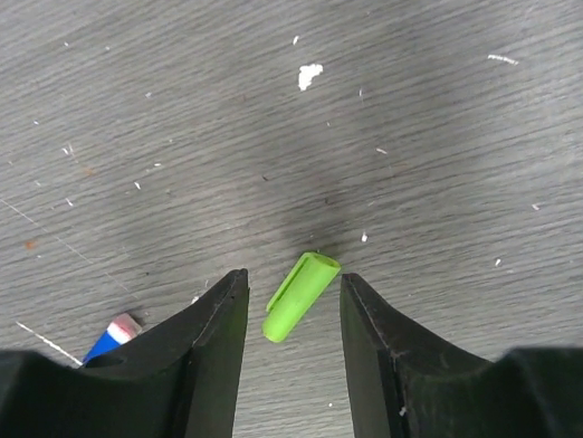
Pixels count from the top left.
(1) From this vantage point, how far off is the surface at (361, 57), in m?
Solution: 0.15 m.
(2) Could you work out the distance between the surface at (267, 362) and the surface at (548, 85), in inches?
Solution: 6 in.
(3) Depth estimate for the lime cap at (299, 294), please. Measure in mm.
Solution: 168 mm.
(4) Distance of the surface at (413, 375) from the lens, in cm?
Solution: 6 cm.
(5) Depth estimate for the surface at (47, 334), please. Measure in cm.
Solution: 21 cm.
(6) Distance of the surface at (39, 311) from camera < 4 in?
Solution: No.
